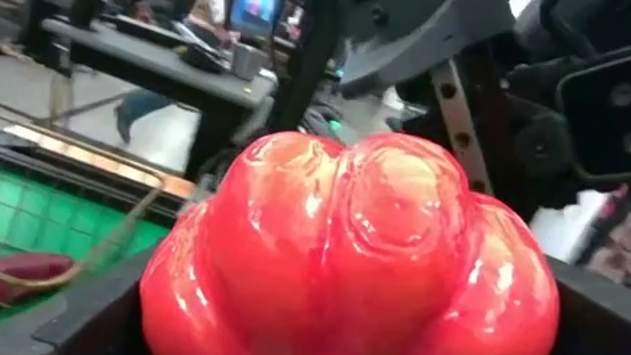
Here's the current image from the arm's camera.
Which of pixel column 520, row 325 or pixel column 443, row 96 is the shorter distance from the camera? pixel column 520, row 325
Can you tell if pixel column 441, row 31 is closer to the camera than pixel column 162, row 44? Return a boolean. true
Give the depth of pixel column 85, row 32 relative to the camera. 35.8 inches
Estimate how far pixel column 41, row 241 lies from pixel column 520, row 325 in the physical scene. 20.8 inches
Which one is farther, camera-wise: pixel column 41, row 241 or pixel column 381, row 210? pixel column 41, row 241
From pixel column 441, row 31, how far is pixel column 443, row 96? 1.5 inches
